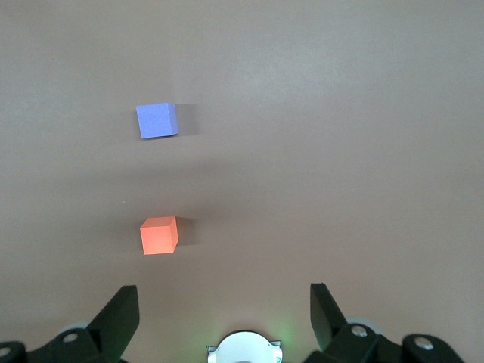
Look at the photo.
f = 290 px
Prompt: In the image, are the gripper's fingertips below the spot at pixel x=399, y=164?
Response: Yes.

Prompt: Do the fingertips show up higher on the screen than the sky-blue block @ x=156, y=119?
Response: No.

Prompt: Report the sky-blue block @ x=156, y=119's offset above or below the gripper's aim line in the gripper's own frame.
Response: Go 13.3 centimetres up.

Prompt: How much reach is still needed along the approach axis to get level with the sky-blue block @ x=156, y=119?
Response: It's 39.9 centimetres.

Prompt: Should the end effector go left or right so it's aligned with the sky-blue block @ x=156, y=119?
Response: Left for the sky-blue block @ x=156, y=119.

